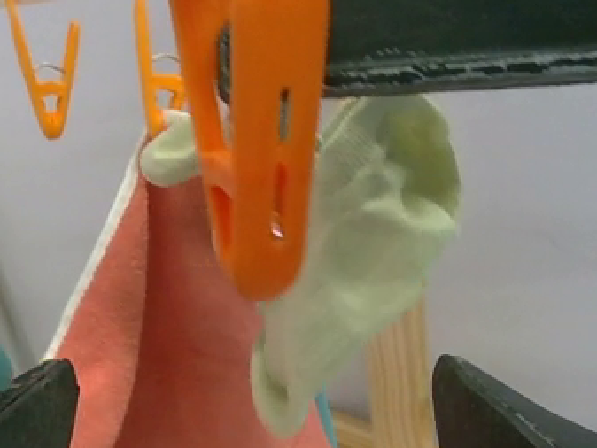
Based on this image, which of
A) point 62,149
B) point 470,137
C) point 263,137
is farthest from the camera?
point 62,149

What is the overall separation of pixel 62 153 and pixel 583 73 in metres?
0.557

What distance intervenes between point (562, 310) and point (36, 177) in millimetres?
460

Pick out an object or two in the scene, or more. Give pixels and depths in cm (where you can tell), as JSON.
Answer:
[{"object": "orange clothespin", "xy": [264, 128], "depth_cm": 11.3}, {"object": "pale cuff", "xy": [371, 250]}]

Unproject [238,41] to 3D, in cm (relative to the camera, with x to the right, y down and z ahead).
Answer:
(-0.9, -2.8, 10.7)

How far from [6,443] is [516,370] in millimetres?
509

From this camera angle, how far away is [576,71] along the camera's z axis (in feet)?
0.358

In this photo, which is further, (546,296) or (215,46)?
(546,296)

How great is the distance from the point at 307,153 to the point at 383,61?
0.019 m

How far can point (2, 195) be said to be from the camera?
642 millimetres

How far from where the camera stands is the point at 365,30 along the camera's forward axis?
116mm

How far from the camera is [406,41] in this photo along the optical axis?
116mm

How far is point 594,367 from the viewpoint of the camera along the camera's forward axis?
539 mm

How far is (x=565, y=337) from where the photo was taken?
53.6 cm

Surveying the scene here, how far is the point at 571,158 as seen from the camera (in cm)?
48.7

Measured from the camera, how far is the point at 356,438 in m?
0.587

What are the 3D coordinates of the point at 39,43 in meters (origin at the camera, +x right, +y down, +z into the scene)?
(-0.212, -0.148, 0.566)

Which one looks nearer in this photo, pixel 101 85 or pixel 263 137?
pixel 263 137
